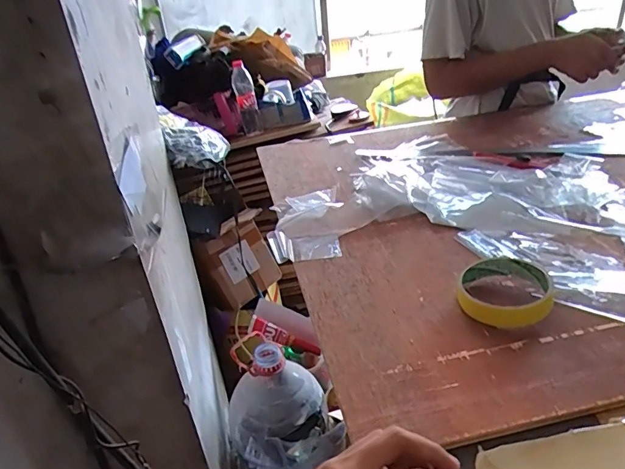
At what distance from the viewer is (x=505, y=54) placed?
961mm

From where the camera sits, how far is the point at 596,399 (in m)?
0.340

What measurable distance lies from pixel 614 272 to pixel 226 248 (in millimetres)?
1010

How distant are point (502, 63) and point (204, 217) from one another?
2.722ft

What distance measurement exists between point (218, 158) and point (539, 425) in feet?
3.172

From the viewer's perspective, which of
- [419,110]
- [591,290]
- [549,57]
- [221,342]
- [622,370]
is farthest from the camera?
[419,110]

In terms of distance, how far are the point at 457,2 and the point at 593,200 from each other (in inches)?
21.00

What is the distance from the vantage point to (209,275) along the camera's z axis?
1.286m

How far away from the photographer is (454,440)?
321mm

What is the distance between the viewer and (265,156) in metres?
0.913

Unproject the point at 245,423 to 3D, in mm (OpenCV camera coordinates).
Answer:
(-157, 443, 1082)

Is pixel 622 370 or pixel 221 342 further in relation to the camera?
pixel 221 342

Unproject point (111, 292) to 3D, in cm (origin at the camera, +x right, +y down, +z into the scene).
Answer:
(-31.7, 9.1, 72.5)

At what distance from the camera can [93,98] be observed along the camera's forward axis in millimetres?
622

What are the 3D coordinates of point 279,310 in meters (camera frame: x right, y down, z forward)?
(-0.098, 0.229, 1.378)

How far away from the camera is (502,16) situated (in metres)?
0.956

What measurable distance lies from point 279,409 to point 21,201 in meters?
0.691

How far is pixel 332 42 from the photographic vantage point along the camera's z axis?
7.794ft

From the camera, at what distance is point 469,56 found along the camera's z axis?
0.979 meters

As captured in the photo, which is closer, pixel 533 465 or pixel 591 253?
pixel 533 465

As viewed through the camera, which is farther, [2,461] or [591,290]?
[2,461]

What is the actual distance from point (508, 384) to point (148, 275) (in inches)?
22.03

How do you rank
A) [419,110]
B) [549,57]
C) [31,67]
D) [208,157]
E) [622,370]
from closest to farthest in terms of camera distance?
1. [622,370]
2. [31,67]
3. [549,57]
4. [208,157]
5. [419,110]
